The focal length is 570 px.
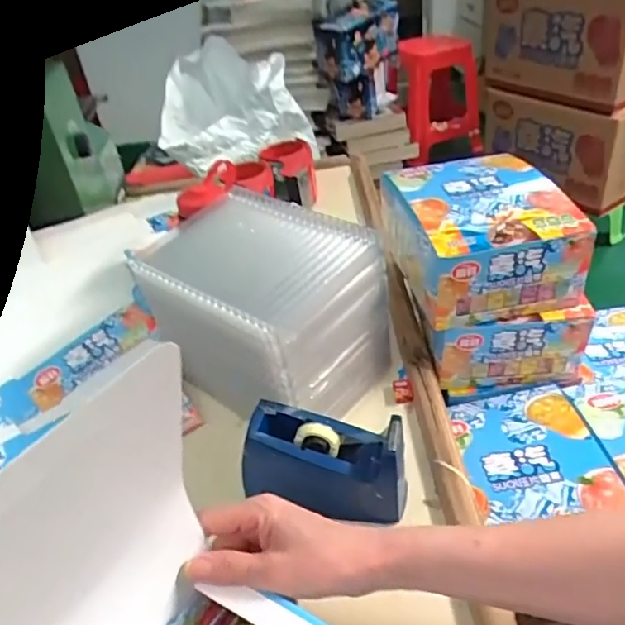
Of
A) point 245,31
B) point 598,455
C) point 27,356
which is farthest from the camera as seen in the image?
point 245,31

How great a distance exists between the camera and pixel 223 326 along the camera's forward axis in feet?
1.550

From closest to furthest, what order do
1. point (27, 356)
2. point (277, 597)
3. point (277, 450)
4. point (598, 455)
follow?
point (277, 597) → point (277, 450) → point (598, 455) → point (27, 356)

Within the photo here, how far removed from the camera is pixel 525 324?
563mm

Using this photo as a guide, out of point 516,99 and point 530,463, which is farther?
point 516,99

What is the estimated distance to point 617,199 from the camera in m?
1.468

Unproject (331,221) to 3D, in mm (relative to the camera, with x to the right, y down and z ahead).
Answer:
(18, -86, 535)

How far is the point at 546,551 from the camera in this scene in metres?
0.327

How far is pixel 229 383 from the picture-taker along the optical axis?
552 millimetres

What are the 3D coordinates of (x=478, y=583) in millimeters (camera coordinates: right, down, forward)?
(99, 161, 337)

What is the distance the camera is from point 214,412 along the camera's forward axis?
59.1 centimetres

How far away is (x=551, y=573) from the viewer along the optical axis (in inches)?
12.66

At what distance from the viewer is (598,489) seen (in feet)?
1.608

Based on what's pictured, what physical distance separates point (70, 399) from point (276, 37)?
69.24 inches

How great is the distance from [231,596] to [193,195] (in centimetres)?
41.0

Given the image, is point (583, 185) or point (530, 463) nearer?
point (530, 463)

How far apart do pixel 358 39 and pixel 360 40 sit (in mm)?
12

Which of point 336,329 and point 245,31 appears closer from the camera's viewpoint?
point 336,329

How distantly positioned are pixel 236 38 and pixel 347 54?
415 mm

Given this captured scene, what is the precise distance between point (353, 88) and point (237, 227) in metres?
1.600

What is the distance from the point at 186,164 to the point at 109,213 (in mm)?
520

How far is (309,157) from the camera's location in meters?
0.915

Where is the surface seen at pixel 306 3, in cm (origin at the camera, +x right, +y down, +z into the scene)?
(-2.0, -101.0, 185.3)
